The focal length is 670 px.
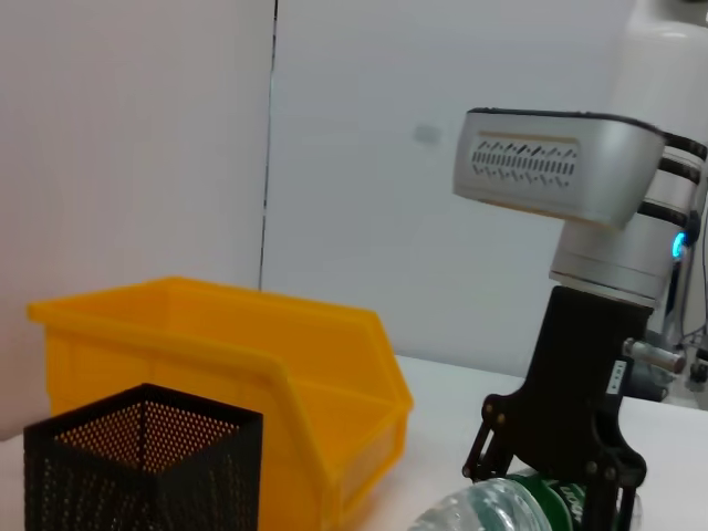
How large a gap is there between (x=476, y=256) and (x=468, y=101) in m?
0.175

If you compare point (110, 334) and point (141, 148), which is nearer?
point (110, 334)

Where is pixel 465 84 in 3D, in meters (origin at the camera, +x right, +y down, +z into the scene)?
(0.133, -0.206, 0.756)

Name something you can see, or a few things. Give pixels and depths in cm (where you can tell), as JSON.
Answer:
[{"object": "trash can", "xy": [222, 366], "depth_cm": 37.1}, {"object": "pen holder", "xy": [145, 466]}, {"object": "bottle", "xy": [498, 514]}]

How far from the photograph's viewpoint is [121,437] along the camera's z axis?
1.063 feet

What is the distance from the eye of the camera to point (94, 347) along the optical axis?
0.411 meters

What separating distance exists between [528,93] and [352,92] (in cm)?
20.0

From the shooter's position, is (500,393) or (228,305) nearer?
(228,305)

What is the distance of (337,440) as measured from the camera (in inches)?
18.71

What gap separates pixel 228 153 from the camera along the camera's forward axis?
758 millimetres

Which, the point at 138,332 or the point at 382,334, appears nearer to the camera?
the point at 138,332

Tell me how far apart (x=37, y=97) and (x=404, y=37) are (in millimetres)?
419

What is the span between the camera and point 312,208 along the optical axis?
32.72 inches

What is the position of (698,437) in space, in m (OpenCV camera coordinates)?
(0.321, 0.154, 0.621)

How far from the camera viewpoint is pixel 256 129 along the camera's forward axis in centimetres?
80.9

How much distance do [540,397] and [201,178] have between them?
1.582 ft

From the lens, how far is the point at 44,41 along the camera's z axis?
50.6 centimetres

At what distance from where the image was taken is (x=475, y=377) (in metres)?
0.744
